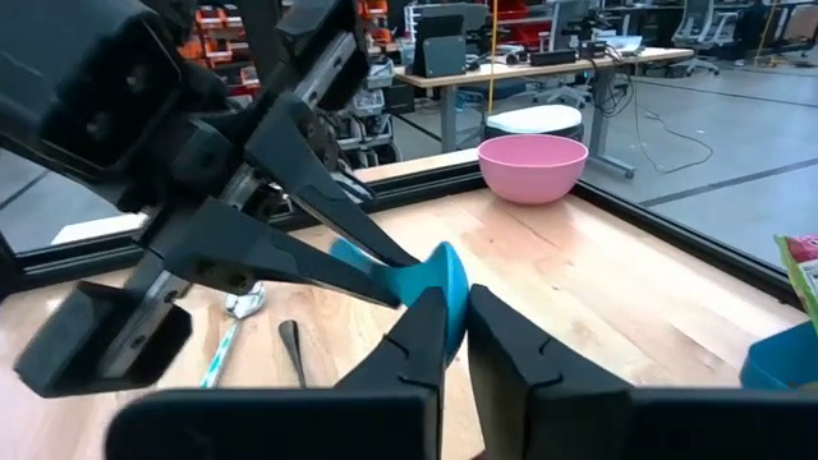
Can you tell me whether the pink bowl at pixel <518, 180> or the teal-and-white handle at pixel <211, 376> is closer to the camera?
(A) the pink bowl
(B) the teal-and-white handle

(B) the teal-and-white handle

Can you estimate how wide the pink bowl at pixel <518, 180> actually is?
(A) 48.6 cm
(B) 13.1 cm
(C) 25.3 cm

(B) 13.1 cm

